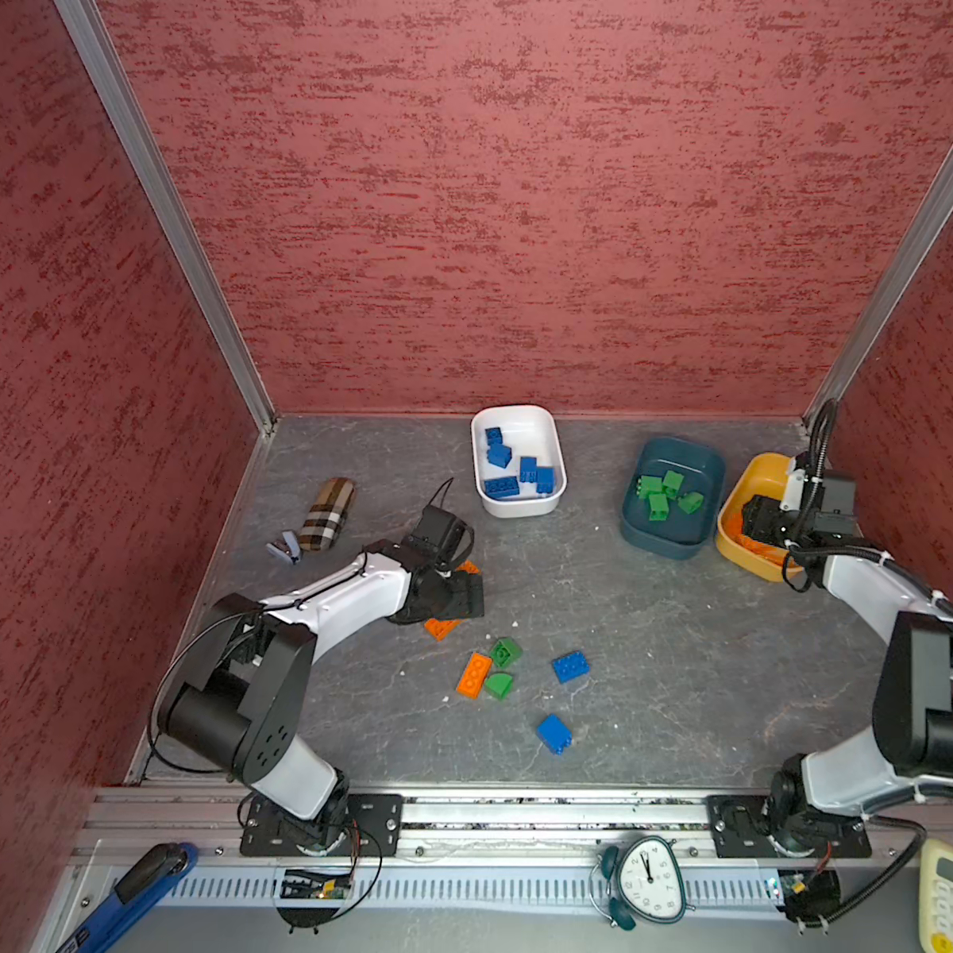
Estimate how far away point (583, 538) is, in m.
1.050
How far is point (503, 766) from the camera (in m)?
0.810
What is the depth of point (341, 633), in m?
0.560
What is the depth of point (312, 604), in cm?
52.4
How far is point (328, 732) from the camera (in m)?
0.842
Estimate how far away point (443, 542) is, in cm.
76.2
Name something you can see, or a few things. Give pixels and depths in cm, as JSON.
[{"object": "white analog clock", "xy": [640, 878], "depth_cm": 68.8}]
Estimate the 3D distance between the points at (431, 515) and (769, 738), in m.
0.588
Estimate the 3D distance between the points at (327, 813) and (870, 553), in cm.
68.4
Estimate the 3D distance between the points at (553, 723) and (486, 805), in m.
0.141
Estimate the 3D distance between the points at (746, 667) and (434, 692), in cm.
48.6
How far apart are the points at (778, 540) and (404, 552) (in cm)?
52.8
